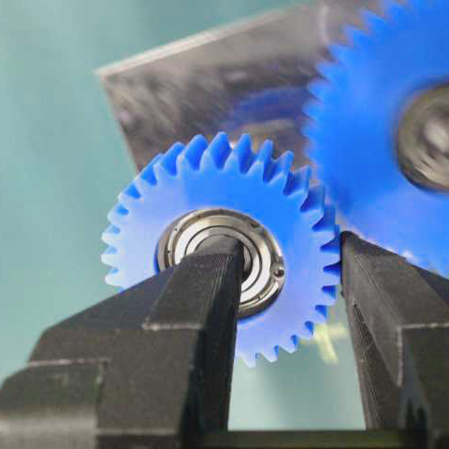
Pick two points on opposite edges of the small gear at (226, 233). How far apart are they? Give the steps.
Real size ≈ 6.3 cm
Endpoints: (134, 180), (334, 296)
Size in the image = √((334 − 134)² + (296 − 180)²) = 231 px
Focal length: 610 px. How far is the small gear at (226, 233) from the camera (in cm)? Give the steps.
Distance = focal length × real size / size in the image = 610 × 6.3 / 231 = 16.6 cm
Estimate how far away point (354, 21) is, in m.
0.20
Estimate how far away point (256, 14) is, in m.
0.22
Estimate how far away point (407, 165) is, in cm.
17.9
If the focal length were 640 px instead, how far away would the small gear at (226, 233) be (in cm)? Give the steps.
Distance = focal length × real size / size in the image = 640 × 6.3 / 231 = 17.5 cm
